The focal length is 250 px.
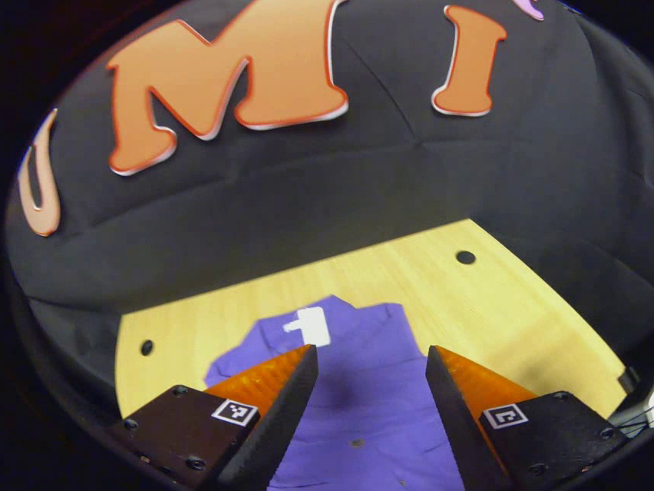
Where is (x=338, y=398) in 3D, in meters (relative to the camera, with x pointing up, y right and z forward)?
(-0.268, 0.006, 0.314)

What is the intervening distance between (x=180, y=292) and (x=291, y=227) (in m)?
0.353

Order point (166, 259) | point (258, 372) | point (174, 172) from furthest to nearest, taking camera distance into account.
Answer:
point (166, 259), point (174, 172), point (258, 372)

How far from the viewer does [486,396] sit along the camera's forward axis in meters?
0.070

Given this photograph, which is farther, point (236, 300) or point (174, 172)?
point (236, 300)

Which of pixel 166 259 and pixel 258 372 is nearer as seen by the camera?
pixel 258 372

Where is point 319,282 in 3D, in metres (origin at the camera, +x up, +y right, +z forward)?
(-0.093, -0.018, 0.545)

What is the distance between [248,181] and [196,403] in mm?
383

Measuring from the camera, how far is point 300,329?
442 millimetres

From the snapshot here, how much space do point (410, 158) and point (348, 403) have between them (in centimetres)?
48.1

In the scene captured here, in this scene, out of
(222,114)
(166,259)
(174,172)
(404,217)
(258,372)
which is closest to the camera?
(258,372)

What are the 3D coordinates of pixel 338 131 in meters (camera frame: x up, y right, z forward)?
(0.209, 0.011, 0.356)

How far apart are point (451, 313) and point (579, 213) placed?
0.452 m

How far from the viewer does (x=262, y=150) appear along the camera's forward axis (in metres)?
0.357

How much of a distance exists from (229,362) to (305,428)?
0.205 m

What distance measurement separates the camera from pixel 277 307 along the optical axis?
50.6 centimetres

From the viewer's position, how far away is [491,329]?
359 millimetres

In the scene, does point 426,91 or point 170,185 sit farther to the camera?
point 170,185

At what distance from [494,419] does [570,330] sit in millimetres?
516

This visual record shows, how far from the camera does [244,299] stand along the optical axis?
0.538 meters

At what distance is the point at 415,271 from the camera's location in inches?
20.50

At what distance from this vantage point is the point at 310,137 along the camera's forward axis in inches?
14.12

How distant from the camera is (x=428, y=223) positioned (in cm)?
59.3
